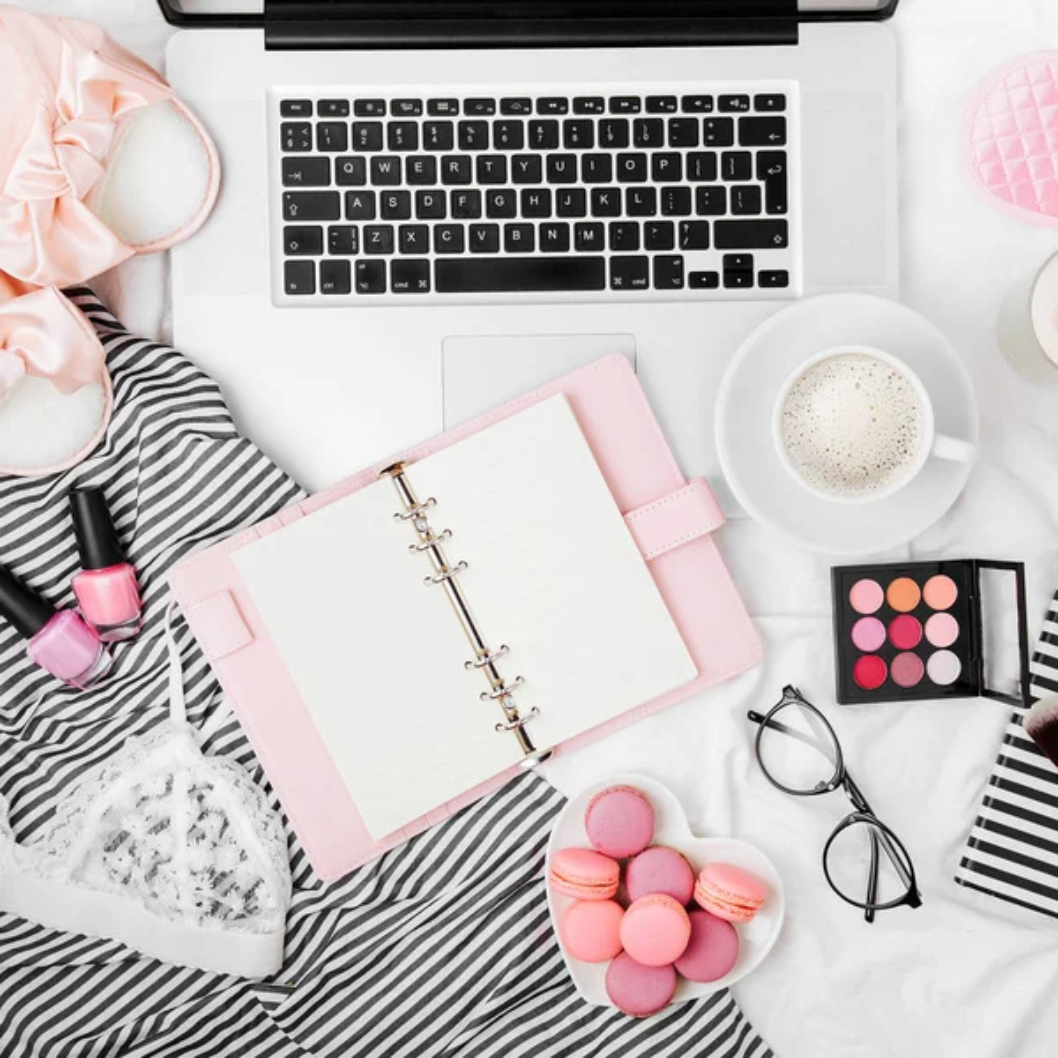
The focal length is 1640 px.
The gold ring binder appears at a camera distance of eighty-seven centimetres.
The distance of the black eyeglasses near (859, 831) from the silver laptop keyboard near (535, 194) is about thirty-eight centimetres.
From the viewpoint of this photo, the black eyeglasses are eighty-nine centimetres away.
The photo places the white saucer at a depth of eighty-seven centimetres.
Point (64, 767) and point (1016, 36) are sixty-six centimetres apart.
